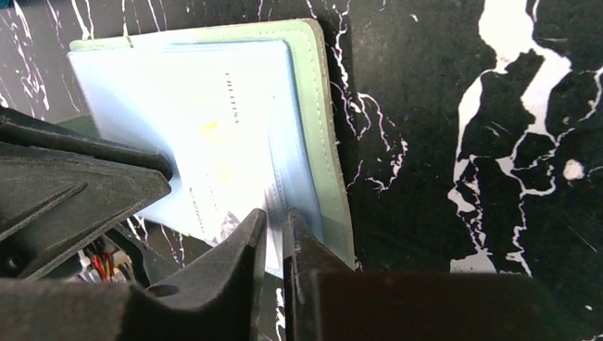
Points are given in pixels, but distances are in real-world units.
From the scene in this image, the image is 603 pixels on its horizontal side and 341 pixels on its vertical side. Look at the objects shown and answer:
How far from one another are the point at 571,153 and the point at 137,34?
0.564 ft

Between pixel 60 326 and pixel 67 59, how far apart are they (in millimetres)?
257

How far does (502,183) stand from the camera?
0.102m

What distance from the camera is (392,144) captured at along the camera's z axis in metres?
0.119

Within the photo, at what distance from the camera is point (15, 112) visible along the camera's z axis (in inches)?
6.96

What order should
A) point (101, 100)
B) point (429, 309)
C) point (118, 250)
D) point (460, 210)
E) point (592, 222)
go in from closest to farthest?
point (429, 309) → point (592, 222) → point (460, 210) → point (101, 100) → point (118, 250)

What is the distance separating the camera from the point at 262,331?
21.8 centimetres

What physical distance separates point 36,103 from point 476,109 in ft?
1.082

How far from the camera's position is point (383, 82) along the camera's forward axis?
11.3 centimetres

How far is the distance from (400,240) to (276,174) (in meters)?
0.048

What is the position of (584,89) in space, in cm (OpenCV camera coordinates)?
(5.9, -1.7, 8.4)

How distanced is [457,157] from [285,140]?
0.176 ft

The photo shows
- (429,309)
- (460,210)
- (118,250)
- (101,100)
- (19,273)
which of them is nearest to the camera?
(429,309)

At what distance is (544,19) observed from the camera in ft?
0.274

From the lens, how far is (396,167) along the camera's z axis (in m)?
0.121

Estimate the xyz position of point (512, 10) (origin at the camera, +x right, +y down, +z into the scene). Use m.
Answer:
(0.045, -0.034, 0.086)

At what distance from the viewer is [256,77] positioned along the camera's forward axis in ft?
0.428

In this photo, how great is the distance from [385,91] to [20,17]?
0.887 ft

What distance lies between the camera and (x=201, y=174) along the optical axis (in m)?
0.176

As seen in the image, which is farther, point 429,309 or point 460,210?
point 460,210

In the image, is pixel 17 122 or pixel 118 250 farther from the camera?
pixel 118 250

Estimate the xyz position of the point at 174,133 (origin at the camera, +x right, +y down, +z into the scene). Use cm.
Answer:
(-5.6, -1.6, 17.7)

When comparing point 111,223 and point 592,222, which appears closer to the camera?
point 592,222
